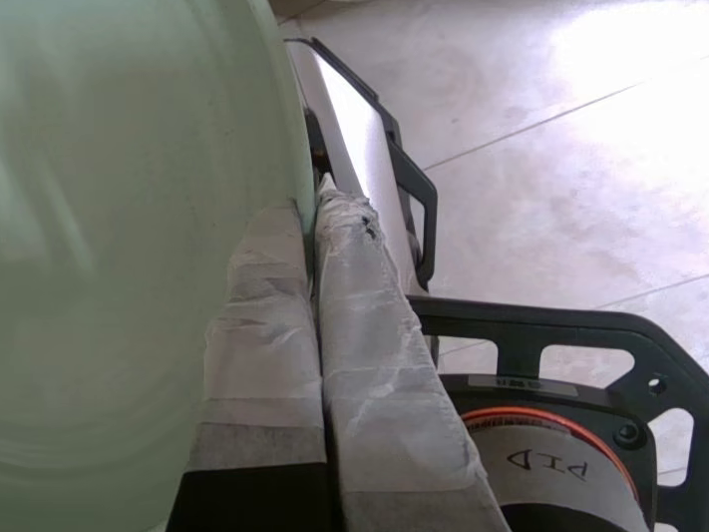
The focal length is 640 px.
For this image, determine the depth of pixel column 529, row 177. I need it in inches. 45.8 in
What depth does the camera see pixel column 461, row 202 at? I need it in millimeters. 1195 mm
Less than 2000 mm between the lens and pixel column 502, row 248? yes
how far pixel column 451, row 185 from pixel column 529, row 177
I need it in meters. 0.129 m
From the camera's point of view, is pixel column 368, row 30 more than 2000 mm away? no
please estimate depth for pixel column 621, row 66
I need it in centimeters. 107.6 cm
